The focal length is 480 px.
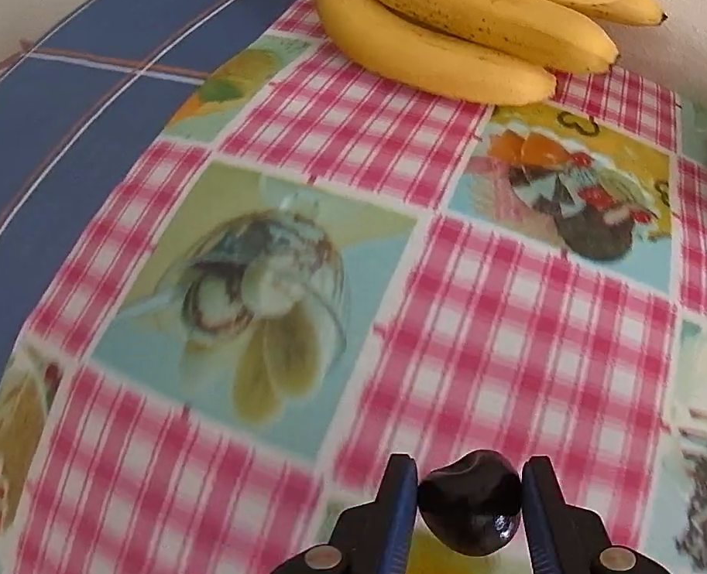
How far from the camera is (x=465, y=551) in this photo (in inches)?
4.45

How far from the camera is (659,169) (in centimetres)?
23.6

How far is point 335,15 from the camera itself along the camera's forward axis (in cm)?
25.7

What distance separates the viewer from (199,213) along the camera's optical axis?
22.3cm

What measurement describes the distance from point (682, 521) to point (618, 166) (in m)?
0.19

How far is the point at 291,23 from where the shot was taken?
12.20 inches

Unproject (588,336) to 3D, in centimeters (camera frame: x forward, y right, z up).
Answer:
(18.4, 9.9, -2.0)

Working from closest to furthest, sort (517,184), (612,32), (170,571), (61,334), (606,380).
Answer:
1. (170,571)
2. (606,380)
3. (61,334)
4. (517,184)
5. (612,32)

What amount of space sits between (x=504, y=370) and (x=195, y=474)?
128mm

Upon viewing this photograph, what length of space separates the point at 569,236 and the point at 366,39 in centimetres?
16.2

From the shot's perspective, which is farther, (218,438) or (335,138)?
(335,138)

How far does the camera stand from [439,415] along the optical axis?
0.17 metres

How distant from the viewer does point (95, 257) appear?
21.6 centimetres

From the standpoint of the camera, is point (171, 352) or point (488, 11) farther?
point (488, 11)

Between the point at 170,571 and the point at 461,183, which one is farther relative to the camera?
the point at 461,183

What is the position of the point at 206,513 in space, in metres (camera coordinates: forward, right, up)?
(0.158, -0.059, -0.080)

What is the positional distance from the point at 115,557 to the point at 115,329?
0.315 ft

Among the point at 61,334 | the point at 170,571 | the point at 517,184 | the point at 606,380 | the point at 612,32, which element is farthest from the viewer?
the point at 612,32

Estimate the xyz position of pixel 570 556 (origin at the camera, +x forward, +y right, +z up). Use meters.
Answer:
(0.063, 0.034, -0.044)

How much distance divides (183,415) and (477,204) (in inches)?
6.27

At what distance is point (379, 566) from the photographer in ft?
0.22

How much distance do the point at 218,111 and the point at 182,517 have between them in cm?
21.2

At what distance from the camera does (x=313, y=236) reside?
0.696 ft
